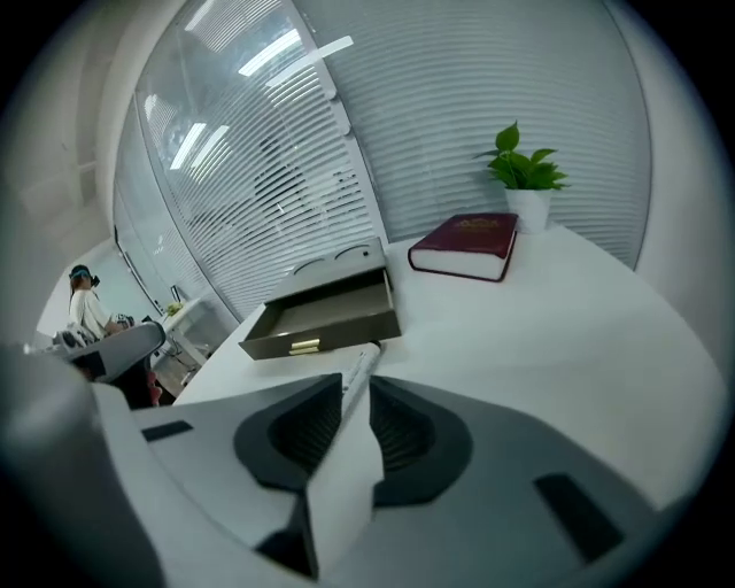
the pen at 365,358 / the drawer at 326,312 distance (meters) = 0.135
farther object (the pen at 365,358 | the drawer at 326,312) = drawer
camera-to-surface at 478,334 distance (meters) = 0.157
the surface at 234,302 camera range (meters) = 0.886
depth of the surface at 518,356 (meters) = 0.120
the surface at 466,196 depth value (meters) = 0.379
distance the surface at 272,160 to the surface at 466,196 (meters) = 0.576
